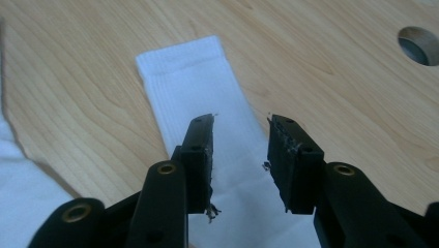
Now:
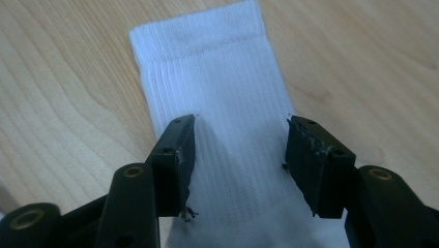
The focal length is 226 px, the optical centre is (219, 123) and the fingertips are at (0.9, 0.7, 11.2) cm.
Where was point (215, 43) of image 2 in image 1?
[192, 62]
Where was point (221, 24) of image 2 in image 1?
[195, 50]
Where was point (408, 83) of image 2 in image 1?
[317, 83]
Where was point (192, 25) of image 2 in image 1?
[176, 51]
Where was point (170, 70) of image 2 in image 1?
[164, 81]
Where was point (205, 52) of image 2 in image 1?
[186, 68]
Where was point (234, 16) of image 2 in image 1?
[203, 45]
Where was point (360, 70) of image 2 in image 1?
[287, 76]
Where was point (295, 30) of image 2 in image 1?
[244, 53]
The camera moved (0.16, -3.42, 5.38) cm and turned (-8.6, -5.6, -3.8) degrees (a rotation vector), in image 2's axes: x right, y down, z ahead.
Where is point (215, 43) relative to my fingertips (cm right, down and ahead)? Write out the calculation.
Match in image 1: (192, 62)
Lens distortion: small
With the camera's turn undone = (192, 62) rotated by (8.6, 5.6, 3.8) degrees = (219, 23)
Parallax in y = 23 − 43 = -20 px
Pixels from centre = 23 − 123 = -100 px
Depth = (focal length × move down − pixels from centre × move ahead) ÷ parallax = (226 × (-3.42) − (-100) × 5.38) ÷ (-20) = (-772.92 − (-538)) ÷ (-20) = -234.92 ÷ (-20) = 11.7 cm
Right of the camera = (x − centre x) × depth ÷ focal length = (215 − 219) × 11.7 ÷ 226 = -0.2 cm
Down from the camera = (y − centre y) × depth ÷ focal length = (43 − 123) × 11.7 ÷ 226 = -4.1 cm
Offset = (right, down, depth) − fingertips = (-0.2, -4.1, 11.7) − (0.9, 0.7, 11.2) = (-1.1, -4.8, 0.5) cm
Between the fingers? no
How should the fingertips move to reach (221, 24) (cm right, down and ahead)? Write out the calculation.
Match in image 1: (195, 50)
Lens distortion: small
With the camera's turn undone = (195, 50) rotated by (8.6, 5.6, 3.8) degrees = (223, 10)
Parallax in y = 10 − 24 = -14 px
Pixels from centre = 10 − 123 = -113 px
Depth = (focal length × move down − pixels from centre × move ahead) ÷ parallax = (226 × (-3.42) − (-113) × 5.38) ÷ (-14) = (-772.92 − (-607.94)) ÷ (-14) = -164.98 ÷ (-14) = 11.8 cm
Right of the camera = (x − centre x) × depth ÷ focal length = (221 − 219) × 11.8 ÷ 226 = 0.1 cm
Down from the camera = (y − centre y) × depth ÷ focal length = (24 − 123) × 11.8 ÷ 226 = -5.2 cm
Offset = (right, down, depth) − fingertips = (0.1, -5.2, 11.8) − (0.9, 0.7, 11.2) = (-0.8, -5.9, 0.6) cm
Between the fingers? no
